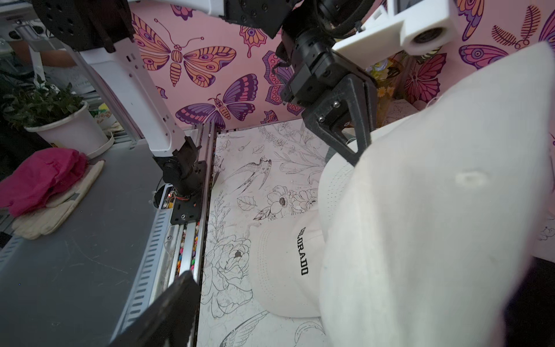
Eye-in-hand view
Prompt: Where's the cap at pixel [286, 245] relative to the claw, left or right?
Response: right

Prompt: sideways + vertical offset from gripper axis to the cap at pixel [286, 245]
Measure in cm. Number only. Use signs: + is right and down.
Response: 2.6, 22.9

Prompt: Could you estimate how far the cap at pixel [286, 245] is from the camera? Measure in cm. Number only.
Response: 41.3

